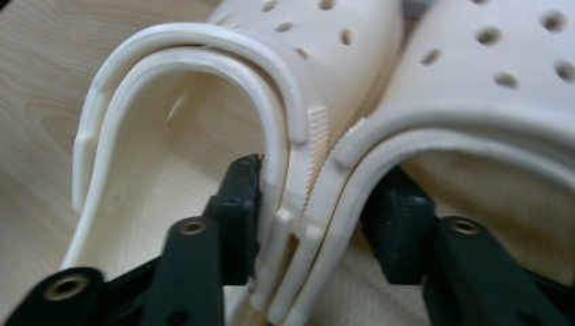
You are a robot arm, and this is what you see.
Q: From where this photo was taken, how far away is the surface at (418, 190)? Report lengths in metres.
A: 0.075 m.
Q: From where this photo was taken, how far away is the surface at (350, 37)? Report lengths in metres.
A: 0.107 m.
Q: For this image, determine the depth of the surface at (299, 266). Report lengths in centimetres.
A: 9.0 cm.
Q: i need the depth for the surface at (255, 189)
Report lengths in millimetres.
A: 81 mm.
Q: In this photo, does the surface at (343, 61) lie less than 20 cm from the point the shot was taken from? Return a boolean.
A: True
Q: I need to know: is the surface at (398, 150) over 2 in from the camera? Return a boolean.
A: True
